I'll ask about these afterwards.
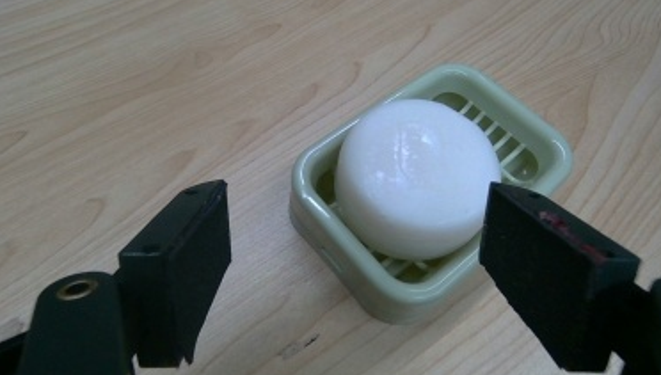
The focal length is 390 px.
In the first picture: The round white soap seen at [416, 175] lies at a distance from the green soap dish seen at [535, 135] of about 0.08 metres.
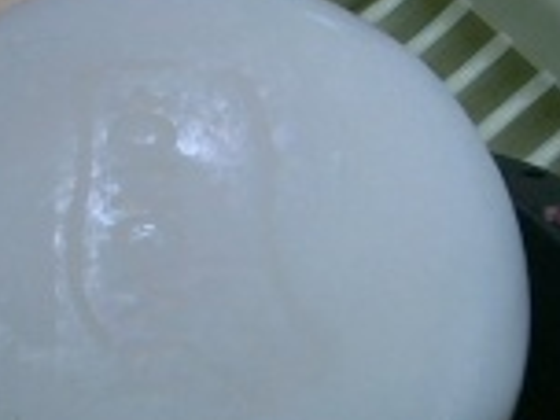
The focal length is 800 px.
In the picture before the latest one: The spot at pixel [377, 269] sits 0.15 metres from the camera.
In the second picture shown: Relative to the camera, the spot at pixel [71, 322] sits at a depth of 0.07 metres.
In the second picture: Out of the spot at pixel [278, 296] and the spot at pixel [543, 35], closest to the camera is the spot at pixel [278, 296].
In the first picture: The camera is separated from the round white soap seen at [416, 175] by 0.15 metres.
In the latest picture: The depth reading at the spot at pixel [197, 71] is 0.07 metres.
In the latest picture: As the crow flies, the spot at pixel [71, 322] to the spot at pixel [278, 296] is 0.02 metres.
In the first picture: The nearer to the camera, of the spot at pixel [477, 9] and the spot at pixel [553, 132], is the spot at pixel [553, 132].
